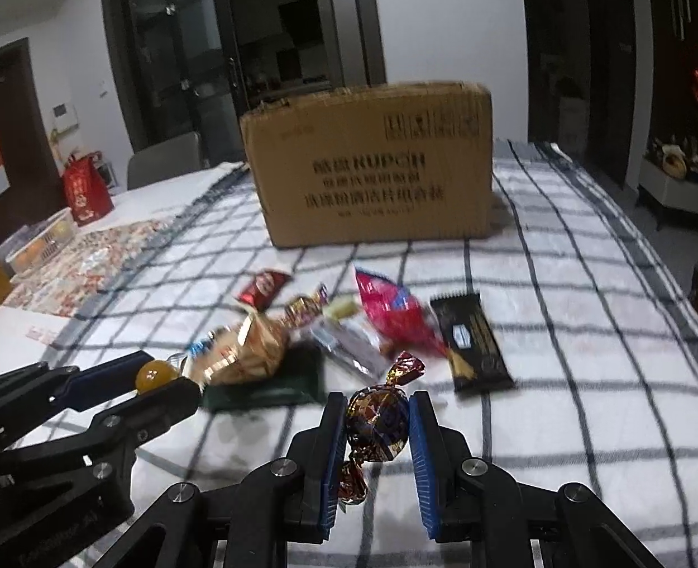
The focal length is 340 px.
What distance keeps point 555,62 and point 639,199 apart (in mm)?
1818

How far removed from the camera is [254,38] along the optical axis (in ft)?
10.074

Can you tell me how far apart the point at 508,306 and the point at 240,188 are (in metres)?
0.541

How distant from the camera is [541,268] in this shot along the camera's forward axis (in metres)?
0.285

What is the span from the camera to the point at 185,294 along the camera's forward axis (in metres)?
0.355

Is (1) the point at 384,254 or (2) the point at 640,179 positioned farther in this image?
(2) the point at 640,179

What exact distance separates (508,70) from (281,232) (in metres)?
1.329

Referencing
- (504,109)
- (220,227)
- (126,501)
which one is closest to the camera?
(126,501)

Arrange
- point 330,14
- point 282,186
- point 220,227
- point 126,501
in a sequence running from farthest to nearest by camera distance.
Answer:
point 330,14, point 220,227, point 282,186, point 126,501

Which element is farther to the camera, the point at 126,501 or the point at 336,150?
the point at 336,150

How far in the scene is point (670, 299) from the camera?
215 mm

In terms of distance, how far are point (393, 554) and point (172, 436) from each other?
169 mm

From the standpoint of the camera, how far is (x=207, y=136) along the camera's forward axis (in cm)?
176.1

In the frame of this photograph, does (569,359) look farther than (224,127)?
No

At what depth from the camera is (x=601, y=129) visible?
7.545 feet

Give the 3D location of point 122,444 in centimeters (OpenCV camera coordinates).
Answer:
(-8.0, 5.3, 9.1)

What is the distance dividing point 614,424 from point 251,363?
233mm

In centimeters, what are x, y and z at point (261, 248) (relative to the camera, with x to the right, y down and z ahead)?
(-10.5, -4.3, 40.2)

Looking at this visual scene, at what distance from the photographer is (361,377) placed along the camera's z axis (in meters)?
0.222

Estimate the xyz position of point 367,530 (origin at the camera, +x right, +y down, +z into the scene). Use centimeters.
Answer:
(0.7, 12.4, 14.2)

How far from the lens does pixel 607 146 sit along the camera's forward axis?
225.1cm

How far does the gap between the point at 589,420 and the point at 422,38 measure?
1473mm

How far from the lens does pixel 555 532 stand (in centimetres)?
5.2
